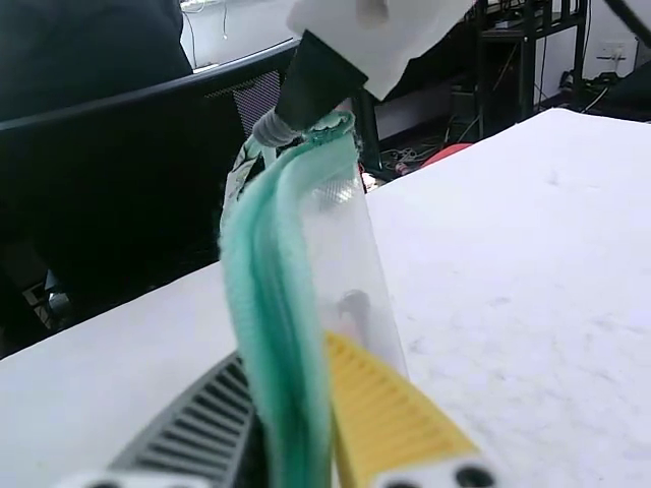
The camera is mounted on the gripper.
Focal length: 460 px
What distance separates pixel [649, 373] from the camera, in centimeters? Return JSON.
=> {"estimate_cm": 29.3}
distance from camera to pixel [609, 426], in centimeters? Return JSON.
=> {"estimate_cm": 26.6}
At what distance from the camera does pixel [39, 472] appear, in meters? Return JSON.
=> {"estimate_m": 0.316}
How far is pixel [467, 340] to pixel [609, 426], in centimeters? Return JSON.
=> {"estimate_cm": 10.1}
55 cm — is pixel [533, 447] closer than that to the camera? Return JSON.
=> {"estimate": true}
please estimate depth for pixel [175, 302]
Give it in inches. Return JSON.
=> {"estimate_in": 17.6}
